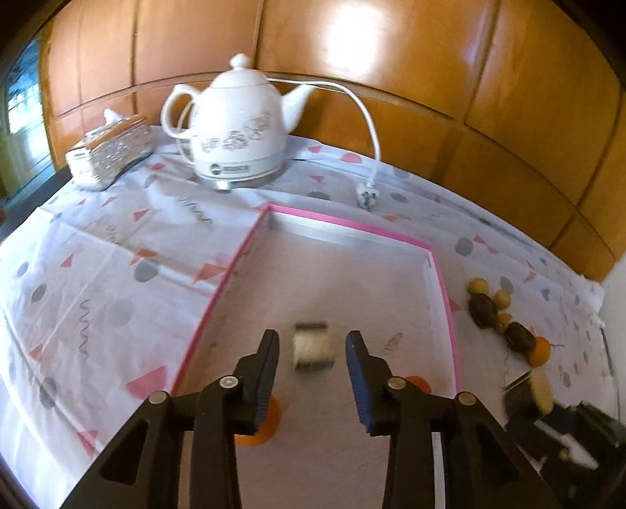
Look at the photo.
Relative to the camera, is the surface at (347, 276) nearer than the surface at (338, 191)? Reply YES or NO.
YES

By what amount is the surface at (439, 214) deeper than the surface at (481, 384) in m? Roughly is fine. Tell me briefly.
Estimated 0.19 m.

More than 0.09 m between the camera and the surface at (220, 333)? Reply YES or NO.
YES

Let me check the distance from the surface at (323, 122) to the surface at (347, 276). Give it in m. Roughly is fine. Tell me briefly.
Around 0.32 m.

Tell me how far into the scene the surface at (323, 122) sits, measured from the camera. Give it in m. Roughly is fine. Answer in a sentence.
It's roughly 0.38 m from the lens.

